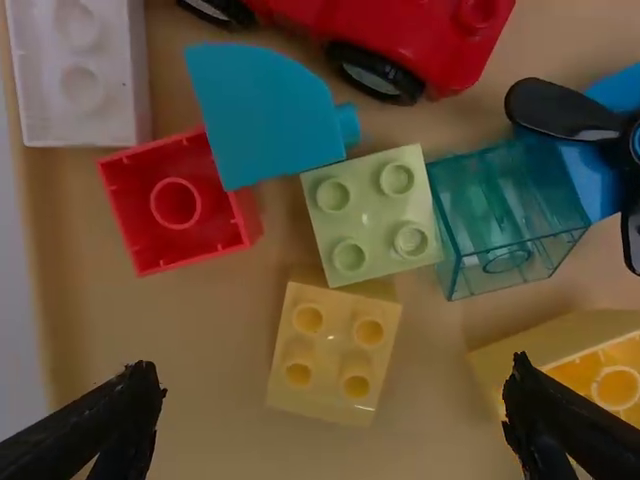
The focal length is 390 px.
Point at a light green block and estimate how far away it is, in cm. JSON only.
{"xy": [372, 215], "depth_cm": 10.2}
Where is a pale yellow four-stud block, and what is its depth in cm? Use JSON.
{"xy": [334, 350], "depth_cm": 11.0}
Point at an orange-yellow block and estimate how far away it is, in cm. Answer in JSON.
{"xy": [590, 364], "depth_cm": 10.5}
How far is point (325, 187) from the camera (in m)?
0.10
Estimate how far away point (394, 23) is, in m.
0.09
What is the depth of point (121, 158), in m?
0.10
